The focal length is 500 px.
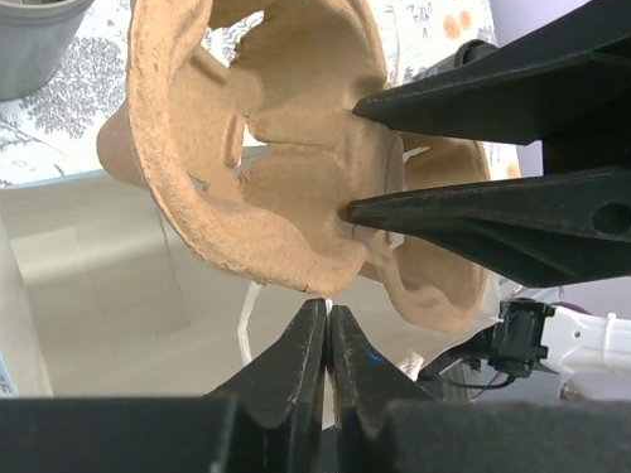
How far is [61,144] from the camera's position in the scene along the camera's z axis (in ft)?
1.272

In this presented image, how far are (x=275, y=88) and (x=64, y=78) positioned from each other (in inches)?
11.20

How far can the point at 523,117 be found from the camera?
0.171 metres

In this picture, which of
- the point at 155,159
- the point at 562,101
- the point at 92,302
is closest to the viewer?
the point at 155,159

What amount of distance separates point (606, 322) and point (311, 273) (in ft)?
1.525

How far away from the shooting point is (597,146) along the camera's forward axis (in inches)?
6.40

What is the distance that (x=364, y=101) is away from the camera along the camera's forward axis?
17.0 cm

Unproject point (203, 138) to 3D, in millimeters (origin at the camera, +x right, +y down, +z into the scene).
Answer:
(-36, -32, 163)

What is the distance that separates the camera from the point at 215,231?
0.104 meters

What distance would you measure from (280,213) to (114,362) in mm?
249

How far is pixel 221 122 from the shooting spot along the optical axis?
169 millimetres

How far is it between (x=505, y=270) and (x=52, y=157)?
0.347m

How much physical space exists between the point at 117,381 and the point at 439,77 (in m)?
0.314

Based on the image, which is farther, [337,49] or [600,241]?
[337,49]

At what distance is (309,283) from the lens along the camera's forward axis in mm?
136

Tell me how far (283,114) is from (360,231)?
0.167 ft

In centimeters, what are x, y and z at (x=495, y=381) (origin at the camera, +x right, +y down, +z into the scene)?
(25.2, 20.3, 67.5)

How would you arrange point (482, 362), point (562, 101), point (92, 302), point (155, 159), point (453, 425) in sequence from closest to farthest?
point (453, 425), point (155, 159), point (562, 101), point (92, 302), point (482, 362)

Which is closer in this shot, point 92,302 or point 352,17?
point 352,17

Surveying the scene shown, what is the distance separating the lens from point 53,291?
0.341 m

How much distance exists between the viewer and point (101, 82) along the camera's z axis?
1.340ft

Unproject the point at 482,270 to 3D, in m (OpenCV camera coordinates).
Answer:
(0.082, 0.017, 0.240)

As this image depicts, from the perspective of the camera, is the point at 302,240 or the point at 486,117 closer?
the point at 302,240
